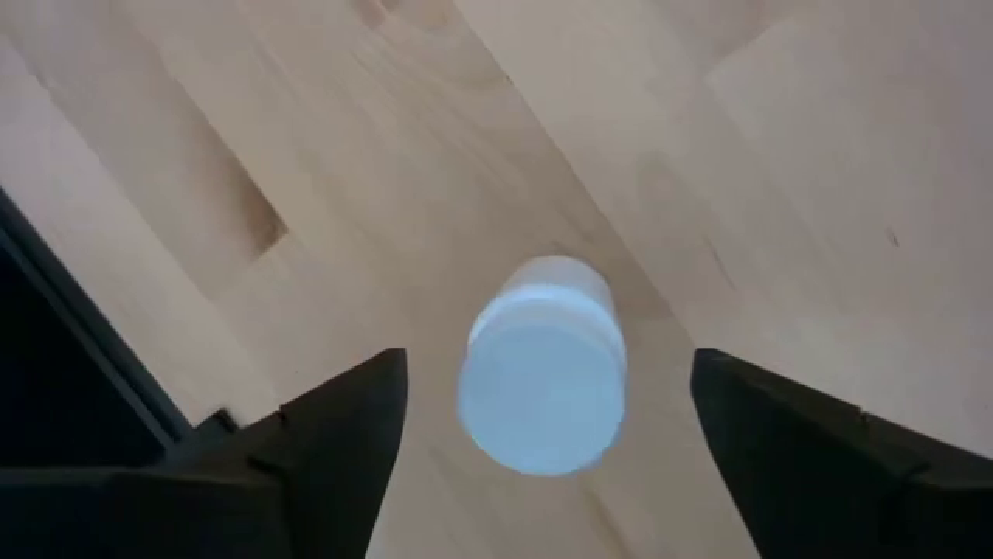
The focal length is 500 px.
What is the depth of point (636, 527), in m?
0.189
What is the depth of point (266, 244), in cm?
18.4
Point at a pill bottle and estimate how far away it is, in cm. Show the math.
Pixel: (545, 368)
Endpoints: (463, 365), (626, 365)
Size in the image = 626 - 463 = 163 px
Physical size ~ 3.6 cm
Depth = focal length * physical size / size in the image = 500 * 3.6 / 163 = 11.0 cm
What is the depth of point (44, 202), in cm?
19.2
